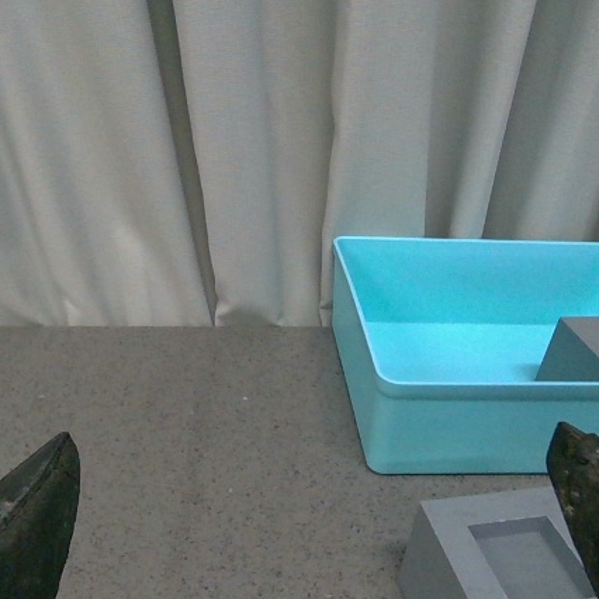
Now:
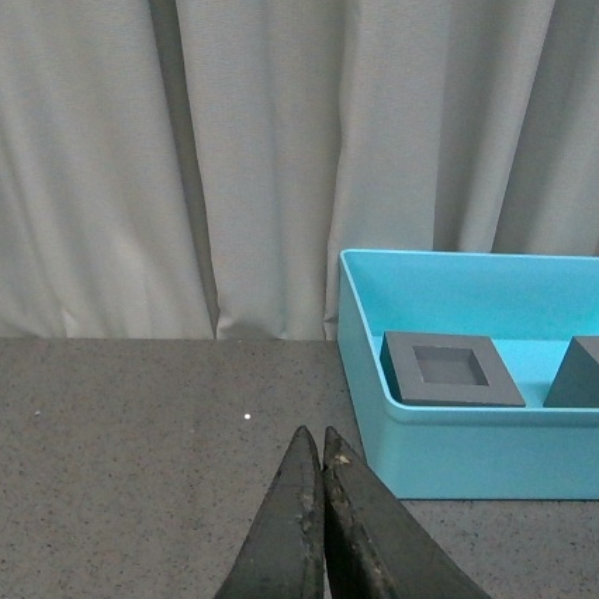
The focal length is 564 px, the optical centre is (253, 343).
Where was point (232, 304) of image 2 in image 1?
[230, 292]
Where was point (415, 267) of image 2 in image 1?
[407, 254]
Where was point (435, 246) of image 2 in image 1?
[426, 233]
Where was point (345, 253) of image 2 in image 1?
[338, 240]
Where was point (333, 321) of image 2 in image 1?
[328, 307]
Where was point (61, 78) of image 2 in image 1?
[61, 71]
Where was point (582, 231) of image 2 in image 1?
[570, 217]
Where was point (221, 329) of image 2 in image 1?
[219, 316]
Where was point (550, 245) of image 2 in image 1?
[539, 231]
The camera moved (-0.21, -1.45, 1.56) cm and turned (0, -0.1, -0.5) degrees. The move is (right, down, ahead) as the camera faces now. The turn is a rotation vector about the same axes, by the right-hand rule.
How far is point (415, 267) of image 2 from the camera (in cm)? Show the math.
Same point in image 1: (407, 254)
Lens distortion: small
With the camera's turn undone = (407, 254) rotated by (0, 0.1, 0.5) degrees = (409, 255)
Parallax in y = 255 - 267 = -12 px
Pixels from centre = 255 - 343 = -88 px
Depth = (focal length * move down - pixels from centre * move ahead) / parallax = (564 * (-1.45) - (-88) * 1.56) / (-12) = (-817.8 - (-137.28)) / (-12) = -680.52 / (-12) = 56.7 cm
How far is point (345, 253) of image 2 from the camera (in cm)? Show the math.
Same point in image 1: (338, 240)
Lens distortion: small
With the camera's turn undone = (338, 240) rotated by (0, 0.1, 0.5) degrees = (340, 241)
Parallax in y = 241 - 253 = -12 px
Pixels from centre = 241 - 343 = -102 px
Depth = (focal length * move down - pixels from centre * move ahead) / parallax = (564 * (-1.45) - (-102) * 1.56) / (-12) = (-817.8 - (-159.12)) / (-12) = -658.68 / (-12) = 54.9 cm
